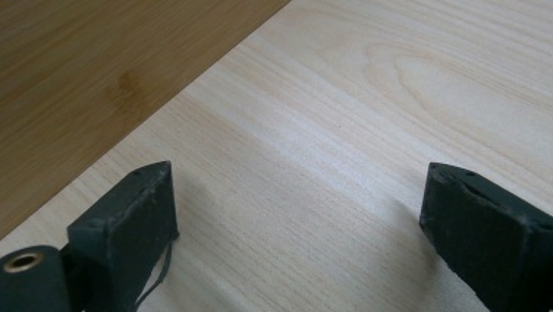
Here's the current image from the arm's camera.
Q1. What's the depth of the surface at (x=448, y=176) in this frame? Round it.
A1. 8 cm.

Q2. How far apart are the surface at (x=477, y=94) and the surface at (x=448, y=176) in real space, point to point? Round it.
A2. 7 cm.

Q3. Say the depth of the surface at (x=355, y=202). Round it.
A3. 11 cm.

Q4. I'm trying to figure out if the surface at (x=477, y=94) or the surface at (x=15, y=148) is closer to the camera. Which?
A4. The surface at (x=15, y=148).

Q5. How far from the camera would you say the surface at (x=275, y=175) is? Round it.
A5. 11 cm.

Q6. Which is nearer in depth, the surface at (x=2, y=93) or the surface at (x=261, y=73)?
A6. The surface at (x=2, y=93).

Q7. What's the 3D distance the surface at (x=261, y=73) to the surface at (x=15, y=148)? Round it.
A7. 9 cm.

